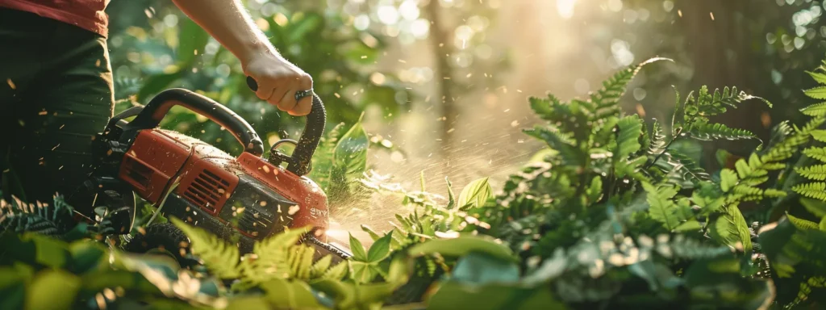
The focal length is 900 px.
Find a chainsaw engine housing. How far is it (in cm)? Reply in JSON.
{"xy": [215, 173], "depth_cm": 139.0}
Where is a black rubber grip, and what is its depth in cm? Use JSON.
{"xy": [199, 108], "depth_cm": 151.0}
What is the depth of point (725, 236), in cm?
75.0
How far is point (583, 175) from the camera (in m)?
0.708
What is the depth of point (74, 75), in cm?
136.5
